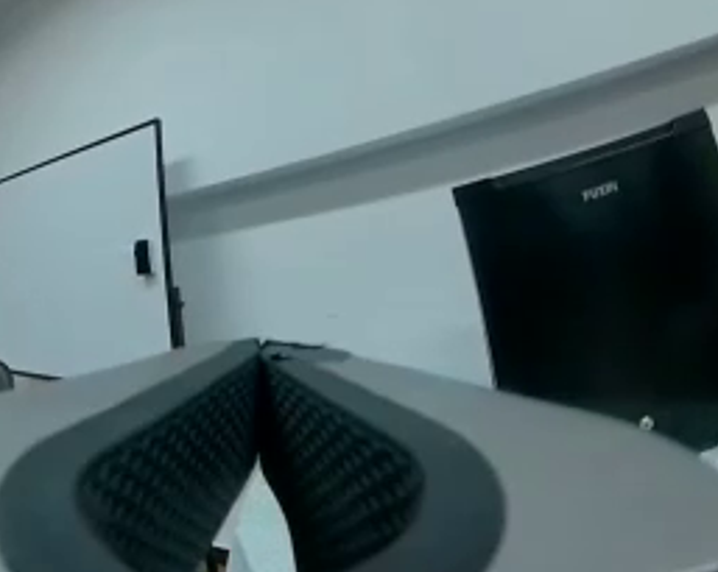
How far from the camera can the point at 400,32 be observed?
112.1 centimetres

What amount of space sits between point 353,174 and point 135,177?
0.729m

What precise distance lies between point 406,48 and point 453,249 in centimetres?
61.2

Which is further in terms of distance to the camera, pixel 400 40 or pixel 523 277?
pixel 400 40

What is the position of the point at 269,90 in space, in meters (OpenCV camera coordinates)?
(-0.280, -0.629, 1.255)

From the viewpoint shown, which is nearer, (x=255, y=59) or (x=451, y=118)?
(x=451, y=118)

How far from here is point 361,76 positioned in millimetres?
1168

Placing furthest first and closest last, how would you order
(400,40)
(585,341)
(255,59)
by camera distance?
(255,59)
(400,40)
(585,341)

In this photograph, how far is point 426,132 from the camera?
1.197 meters

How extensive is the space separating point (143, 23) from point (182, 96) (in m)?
0.472

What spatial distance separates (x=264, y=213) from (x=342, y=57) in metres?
0.604

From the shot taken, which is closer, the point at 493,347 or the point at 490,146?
the point at 493,347

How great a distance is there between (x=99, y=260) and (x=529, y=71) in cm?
148.1

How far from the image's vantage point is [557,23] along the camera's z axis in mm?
1005

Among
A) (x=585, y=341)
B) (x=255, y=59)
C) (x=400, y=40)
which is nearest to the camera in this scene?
(x=585, y=341)

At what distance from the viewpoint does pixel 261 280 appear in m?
1.470

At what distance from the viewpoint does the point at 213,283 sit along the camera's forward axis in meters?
1.530

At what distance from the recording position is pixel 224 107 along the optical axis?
1.306 m

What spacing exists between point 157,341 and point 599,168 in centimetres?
121.2

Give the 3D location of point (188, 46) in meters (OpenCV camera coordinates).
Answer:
(-0.635, -0.893, 1.329)

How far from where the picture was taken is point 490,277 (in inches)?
25.97

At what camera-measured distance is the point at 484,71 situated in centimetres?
107.6

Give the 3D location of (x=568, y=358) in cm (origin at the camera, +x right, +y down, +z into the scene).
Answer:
(30.2, 11.5, 63.7)
